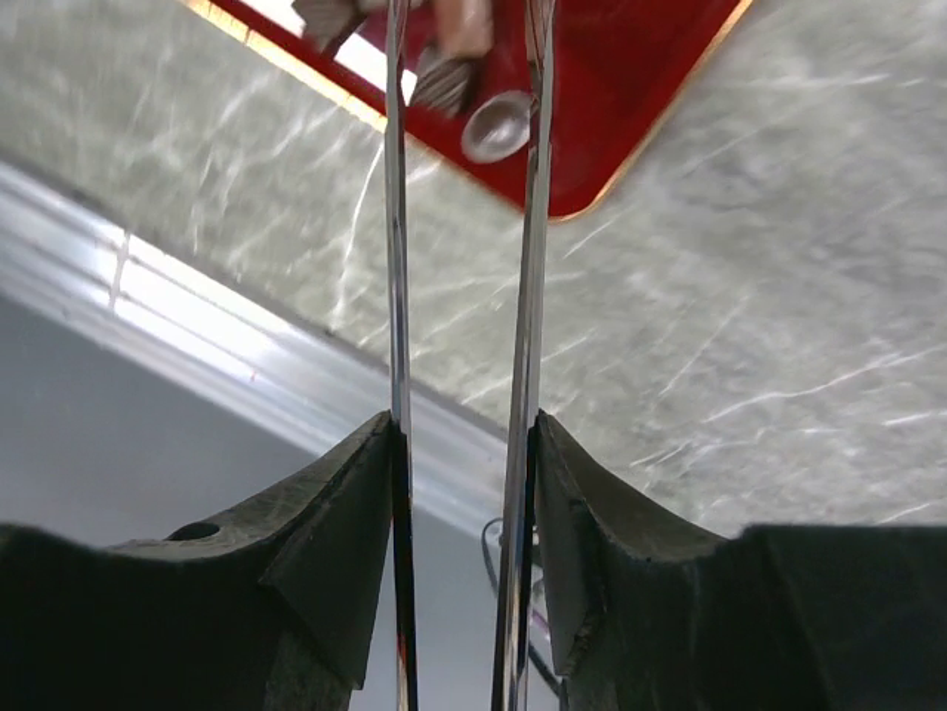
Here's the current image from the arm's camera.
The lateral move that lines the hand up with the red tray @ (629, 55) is 6.8 centimeters to the right.
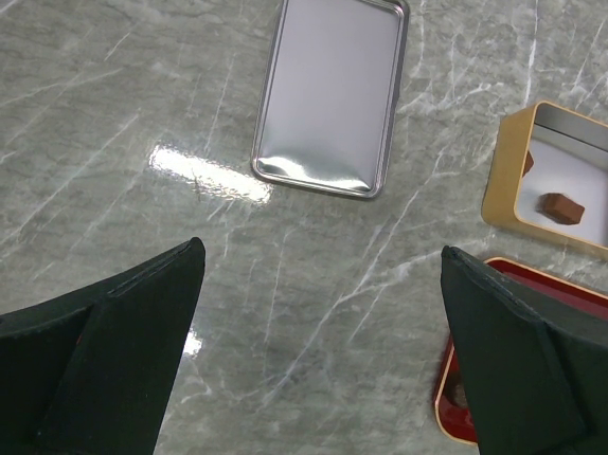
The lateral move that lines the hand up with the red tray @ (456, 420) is 11.5 centimeters to the right.
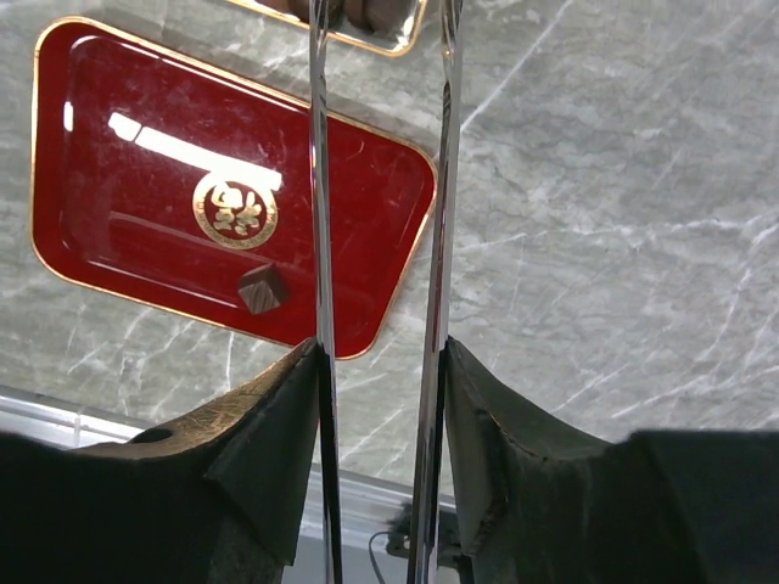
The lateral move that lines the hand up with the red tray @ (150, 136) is 15.2 centimeters to the left.
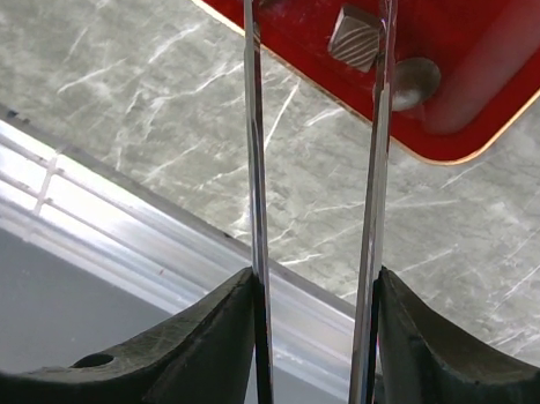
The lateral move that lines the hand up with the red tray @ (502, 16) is 9.1 centimeters to the right.
